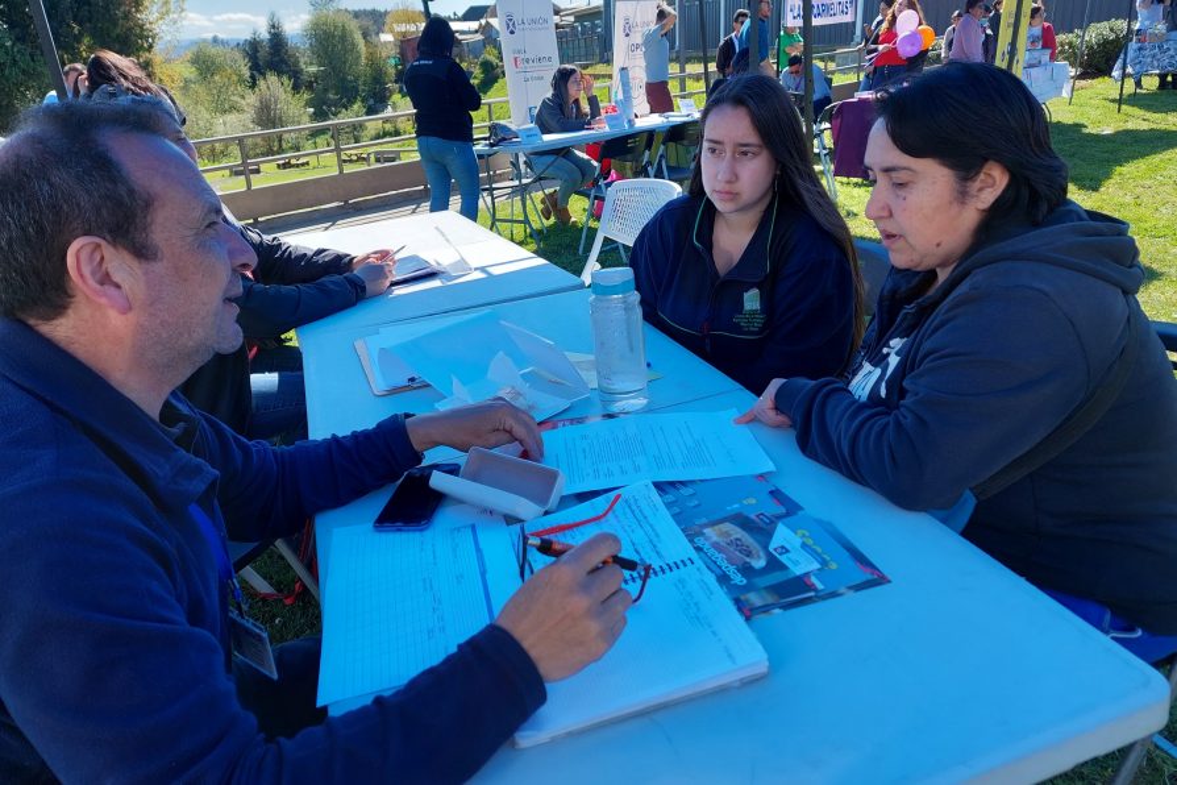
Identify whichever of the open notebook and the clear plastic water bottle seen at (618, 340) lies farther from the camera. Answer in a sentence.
My answer is the clear plastic water bottle.
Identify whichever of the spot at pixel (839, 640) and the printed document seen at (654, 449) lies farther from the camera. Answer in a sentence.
My answer is the printed document seen at (654, 449).
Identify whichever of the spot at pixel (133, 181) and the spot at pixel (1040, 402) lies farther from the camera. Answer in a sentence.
My answer is the spot at pixel (1040, 402).
